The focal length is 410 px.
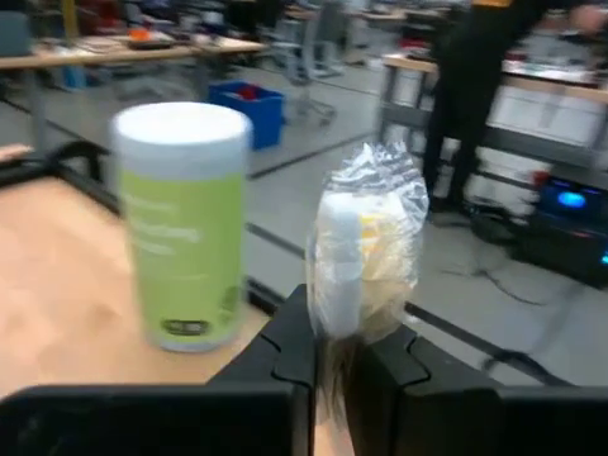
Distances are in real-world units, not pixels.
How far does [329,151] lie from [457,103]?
1327 millimetres

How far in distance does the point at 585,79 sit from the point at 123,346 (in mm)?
2434

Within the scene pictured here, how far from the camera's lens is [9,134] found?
2.86 metres

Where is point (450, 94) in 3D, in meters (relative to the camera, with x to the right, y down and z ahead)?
(0.730, -0.670, 2.084)

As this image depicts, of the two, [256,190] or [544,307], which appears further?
[256,190]

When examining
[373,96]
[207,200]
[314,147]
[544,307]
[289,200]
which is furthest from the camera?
[373,96]

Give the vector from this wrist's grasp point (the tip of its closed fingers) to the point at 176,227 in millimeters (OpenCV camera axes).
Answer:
(-103, -19, 200)

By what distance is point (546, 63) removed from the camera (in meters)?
2.22

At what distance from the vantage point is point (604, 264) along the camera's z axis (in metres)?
1.97

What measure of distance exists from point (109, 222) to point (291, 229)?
5.404 feet

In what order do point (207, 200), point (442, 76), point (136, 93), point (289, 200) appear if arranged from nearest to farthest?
1. point (207, 200)
2. point (442, 76)
3. point (289, 200)
4. point (136, 93)

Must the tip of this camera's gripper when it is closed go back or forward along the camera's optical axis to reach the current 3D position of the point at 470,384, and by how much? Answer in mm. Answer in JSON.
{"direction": "back", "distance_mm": 53}

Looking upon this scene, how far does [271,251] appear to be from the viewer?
202.2 cm

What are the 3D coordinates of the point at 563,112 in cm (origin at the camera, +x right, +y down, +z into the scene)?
(131.5, -59.0, 213.3)

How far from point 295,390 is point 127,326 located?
419mm

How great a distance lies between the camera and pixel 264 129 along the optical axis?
3156 millimetres

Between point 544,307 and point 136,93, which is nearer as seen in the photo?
point 544,307

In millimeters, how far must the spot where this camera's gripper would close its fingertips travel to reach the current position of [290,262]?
1850

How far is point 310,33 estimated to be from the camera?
3.51 metres

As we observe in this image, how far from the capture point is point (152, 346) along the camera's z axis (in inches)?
15.25

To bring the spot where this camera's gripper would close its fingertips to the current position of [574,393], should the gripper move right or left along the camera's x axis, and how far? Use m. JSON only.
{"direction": "right", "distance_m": 0.018}

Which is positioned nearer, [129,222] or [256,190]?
[129,222]

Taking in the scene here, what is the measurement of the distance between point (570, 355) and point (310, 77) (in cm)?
289.7

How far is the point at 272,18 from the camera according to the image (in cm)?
489.7

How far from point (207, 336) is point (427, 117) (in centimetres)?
215.6

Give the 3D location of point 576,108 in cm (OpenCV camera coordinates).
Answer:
(135.4, -59.5, 208.7)

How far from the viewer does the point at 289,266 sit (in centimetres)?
192.1
